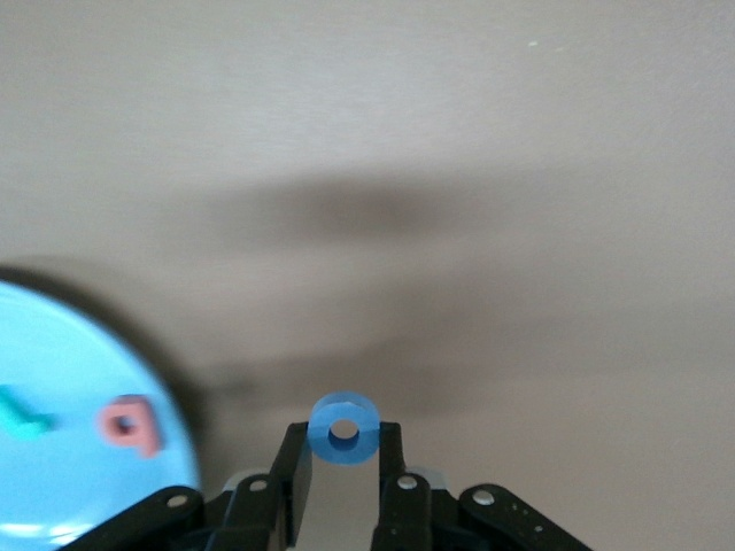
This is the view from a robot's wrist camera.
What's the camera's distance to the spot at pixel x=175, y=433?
20.7 cm.
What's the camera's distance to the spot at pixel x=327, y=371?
22.6 cm.
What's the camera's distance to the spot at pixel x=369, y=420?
14.6 cm.
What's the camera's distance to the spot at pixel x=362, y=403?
14.8 cm.
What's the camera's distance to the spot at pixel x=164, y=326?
21.6 cm.
